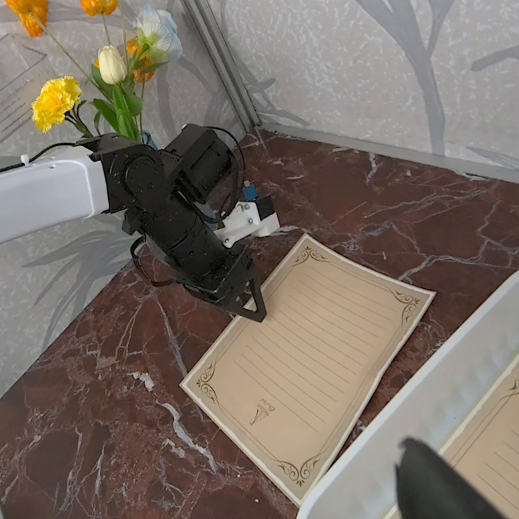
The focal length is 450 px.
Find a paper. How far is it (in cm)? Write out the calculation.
Position in the image: (285, 377)
Edge pixels: (239, 444), (375, 272)
Span in pixels = sqrt((375 - 239)**2 + (444 - 272)**2) = 219 px
True span ~ 25.3 cm
Depth = focal length * true span / span in pixels = 450 * 25.3 / 219 = 52.0 cm
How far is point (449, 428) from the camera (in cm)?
41.4
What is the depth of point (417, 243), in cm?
57.0
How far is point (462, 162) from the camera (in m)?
0.635
